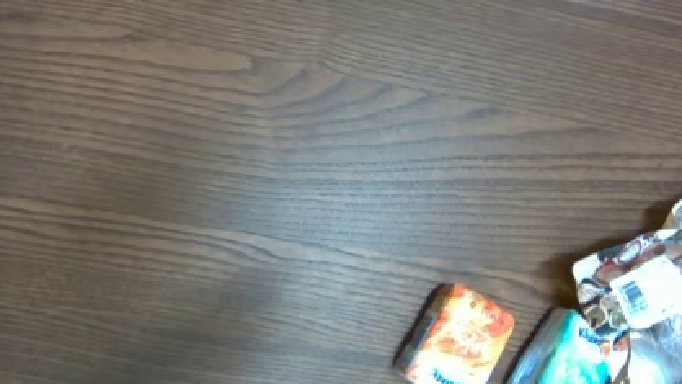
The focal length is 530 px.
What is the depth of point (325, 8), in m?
0.38
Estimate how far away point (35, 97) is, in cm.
35.0
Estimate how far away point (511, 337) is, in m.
0.39
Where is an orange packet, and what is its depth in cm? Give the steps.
Location: (449, 357)
Endpoints: (418, 324), (493, 366)
Size in pixels = sqrt((493 - 418)^2 + (366 - 324)^2) = 86 px
True size: about 5.7 cm
Distance from the camera = focal length * true size / size in pixels = 530 * 5.7 / 86 = 35.1 cm
